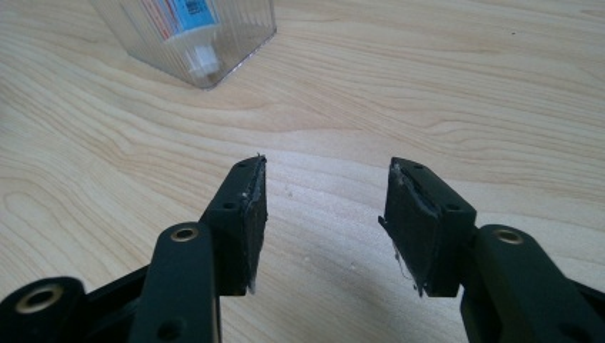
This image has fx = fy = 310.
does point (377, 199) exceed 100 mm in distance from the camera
yes

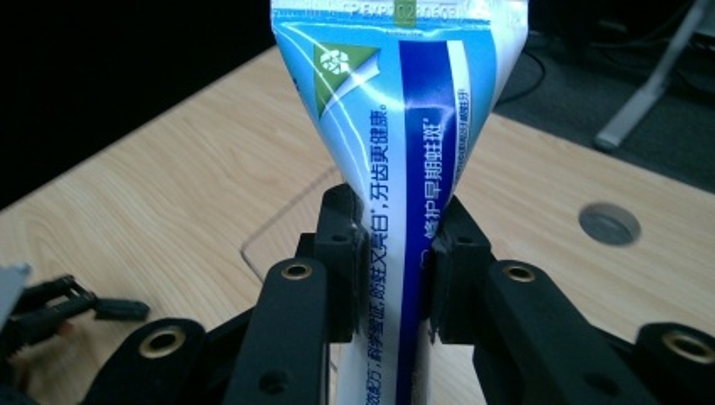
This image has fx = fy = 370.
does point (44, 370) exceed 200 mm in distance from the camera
yes

